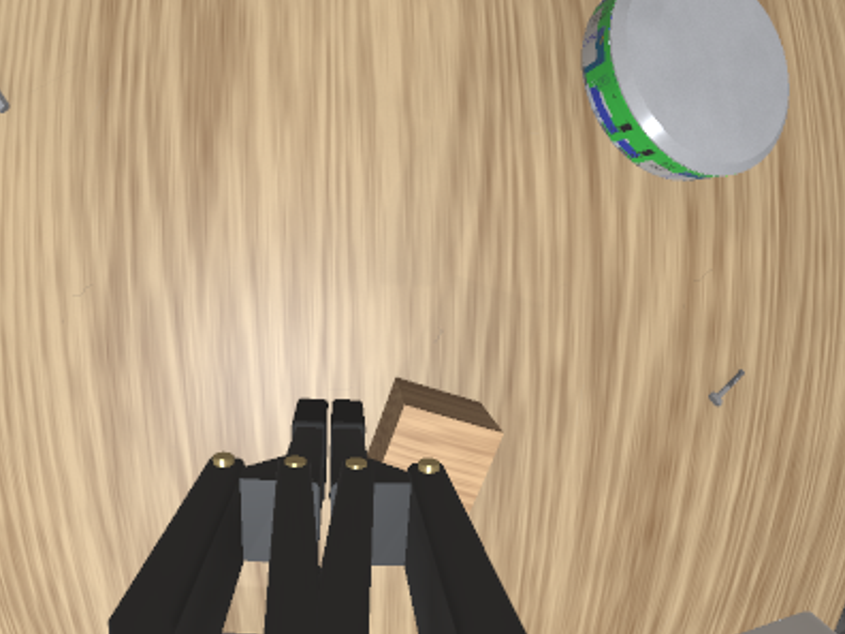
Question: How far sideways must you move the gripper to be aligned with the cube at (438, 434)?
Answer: 1.4 in right.

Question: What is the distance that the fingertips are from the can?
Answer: 6.7 in.

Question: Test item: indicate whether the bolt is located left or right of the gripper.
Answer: Right.

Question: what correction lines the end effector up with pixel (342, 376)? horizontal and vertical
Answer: 0.2 in right and 0.2 in up.

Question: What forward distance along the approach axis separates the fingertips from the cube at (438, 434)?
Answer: 0.5 in.

